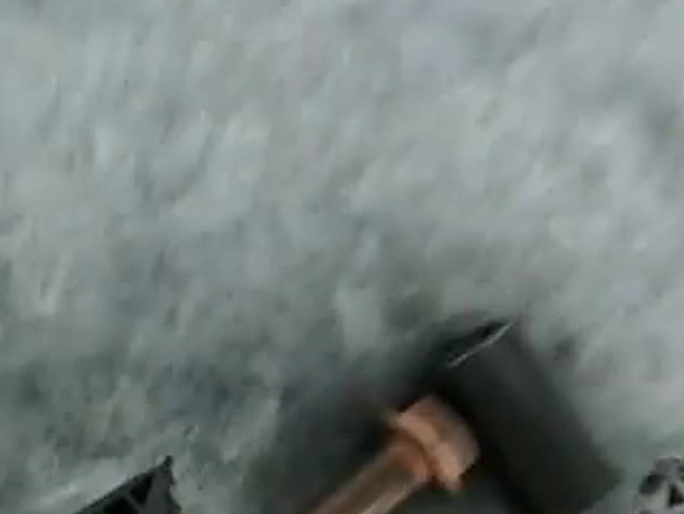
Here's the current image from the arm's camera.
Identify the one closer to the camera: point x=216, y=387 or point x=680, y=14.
Point x=216, y=387
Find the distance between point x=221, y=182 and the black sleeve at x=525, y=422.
6.9 cm
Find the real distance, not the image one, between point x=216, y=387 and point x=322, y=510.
2.8 cm
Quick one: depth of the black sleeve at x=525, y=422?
17.0 cm
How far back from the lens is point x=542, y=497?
16.8 cm
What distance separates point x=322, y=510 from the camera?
16.1 cm
